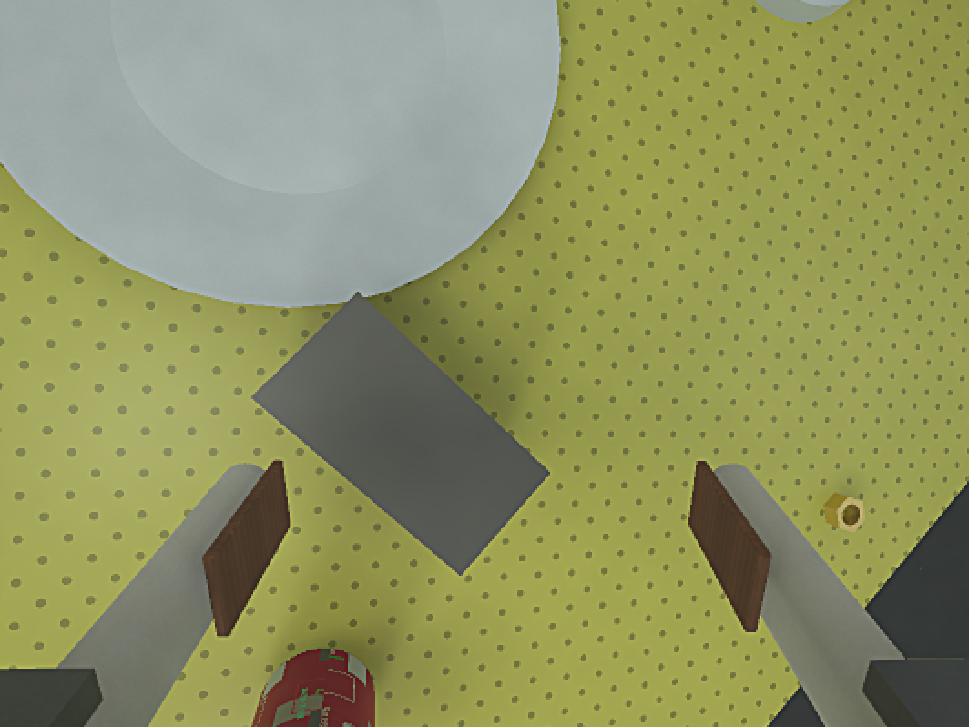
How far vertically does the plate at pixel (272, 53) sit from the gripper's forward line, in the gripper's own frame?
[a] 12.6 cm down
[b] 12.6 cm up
b
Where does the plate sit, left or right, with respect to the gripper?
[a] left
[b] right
a
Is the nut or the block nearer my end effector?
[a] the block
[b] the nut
a
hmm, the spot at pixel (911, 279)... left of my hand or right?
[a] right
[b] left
a
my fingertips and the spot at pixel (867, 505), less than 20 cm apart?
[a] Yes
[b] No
b
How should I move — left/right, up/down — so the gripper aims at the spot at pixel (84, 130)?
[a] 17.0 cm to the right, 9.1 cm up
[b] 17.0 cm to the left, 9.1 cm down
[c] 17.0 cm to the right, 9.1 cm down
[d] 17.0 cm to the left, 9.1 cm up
d
